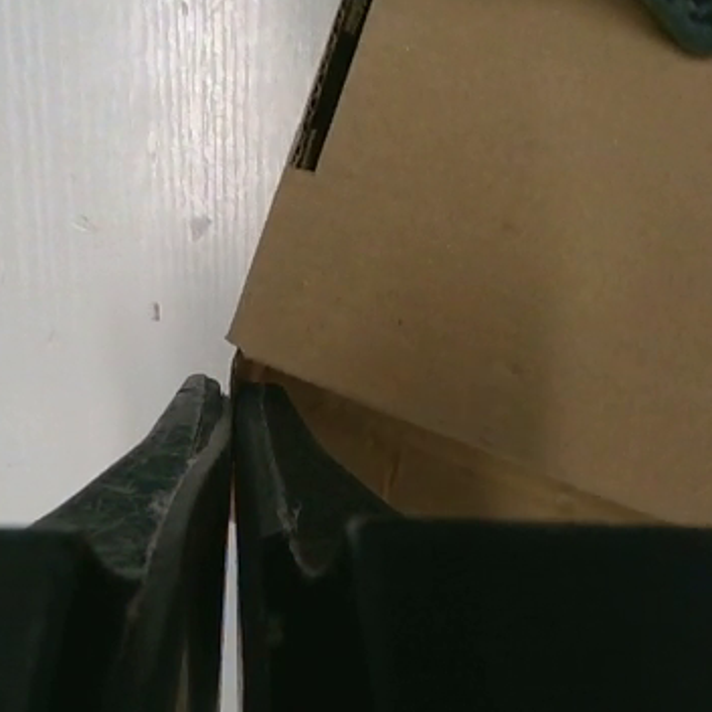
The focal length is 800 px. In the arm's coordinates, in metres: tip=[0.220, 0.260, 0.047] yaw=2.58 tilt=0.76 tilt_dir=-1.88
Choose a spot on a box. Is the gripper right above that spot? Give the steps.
Box: at (577, 261)
Spot straight below the gripper: (271, 358)
Gap right in the image ≈ 0.056 m
Gap up in the image ≈ 0.029 m
Image right, in the arm's axes = (cos(yaw), sin(yaw)) = (cos(2.58), sin(2.58)) = (-0.846, 0.533)
Image up, in the arm's axes = (-sin(yaw), cos(yaw)) = (-0.533, -0.846)
Move = gap right × image right + gap up × image up = 0.056 × (-0.846, 0.533) + 0.029 × (-0.533, -0.846) = (-0.063, 0.005) m
Goal = tip + move = (0.220, 0.260) + (-0.063, 0.005) = (0.157, 0.265) m
Length of the move = √((-0.063)² + 0.005²) = 0.063 m
Lined up (within 0.02 m)? 0.063 ≥ 0.02, so no
